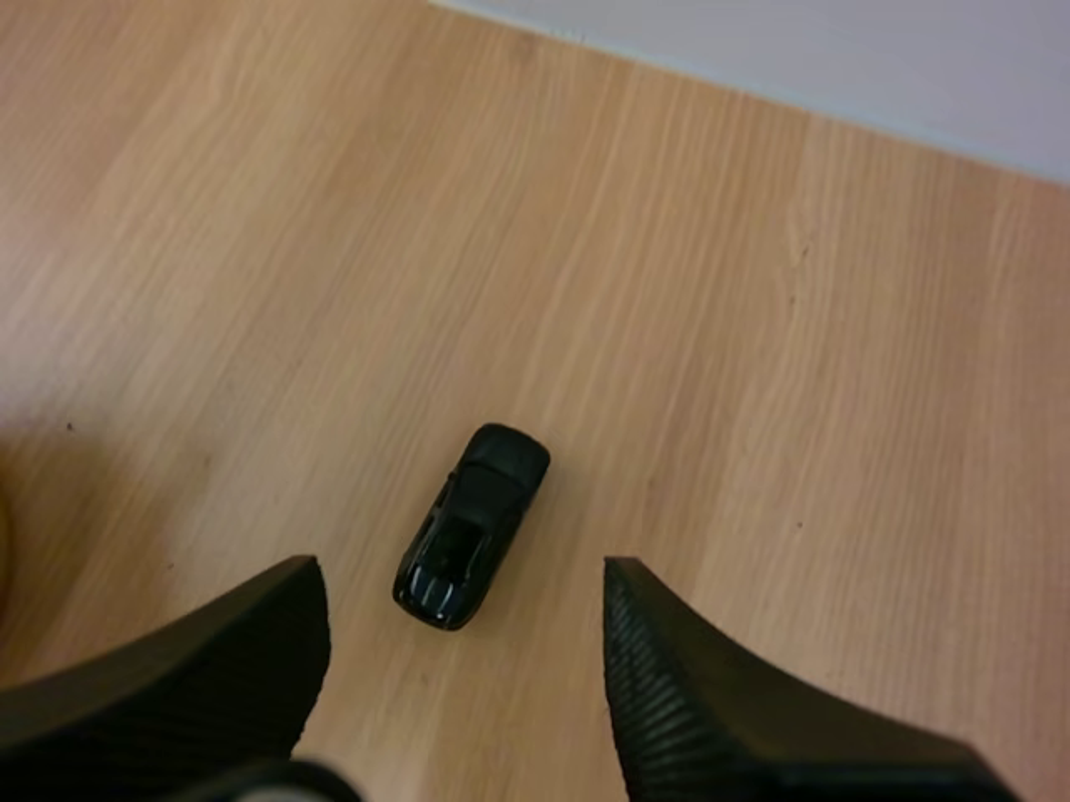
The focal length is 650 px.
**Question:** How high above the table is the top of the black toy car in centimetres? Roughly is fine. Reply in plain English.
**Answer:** The top of the black toy car is 2 cm above the table.

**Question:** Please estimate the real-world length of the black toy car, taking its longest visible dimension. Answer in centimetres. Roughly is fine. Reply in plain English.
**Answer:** A ruler laid along the black toy car would read about 6 cm.

